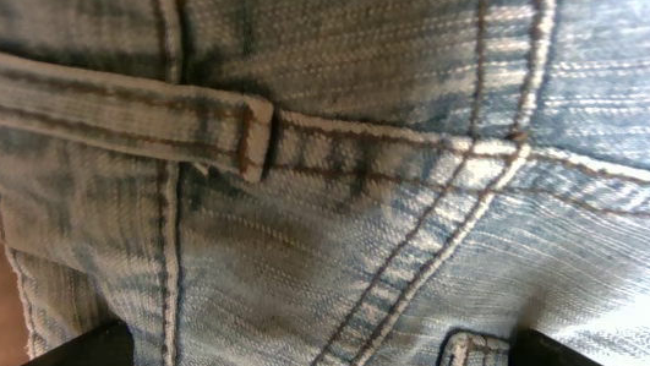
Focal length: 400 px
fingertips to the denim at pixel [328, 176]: 0.1 inches right / 1.7 inches up / 0.0 inches forward
